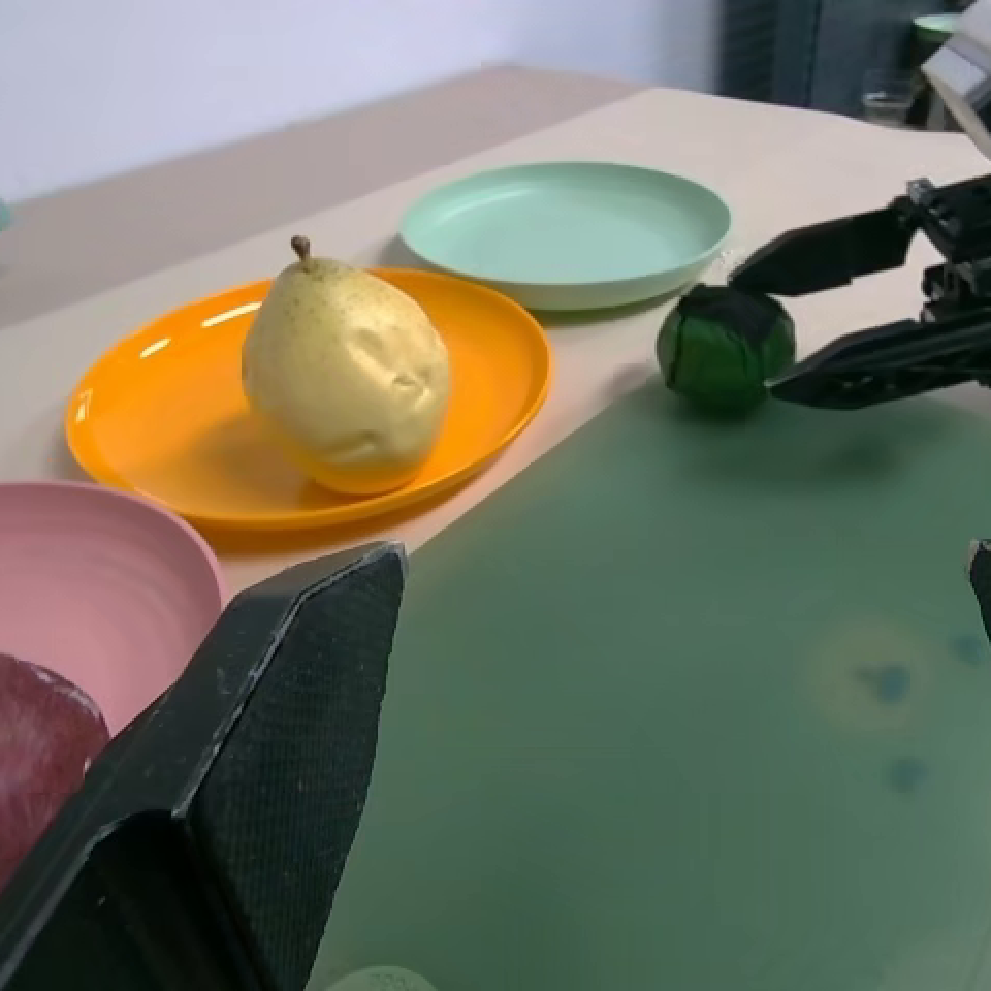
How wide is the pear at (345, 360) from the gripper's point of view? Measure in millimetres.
Edge to edge, the pear at (345, 360) spans 70 mm.
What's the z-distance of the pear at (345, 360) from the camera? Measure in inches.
The pear at (345, 360) sits 10.6 in from the camera.
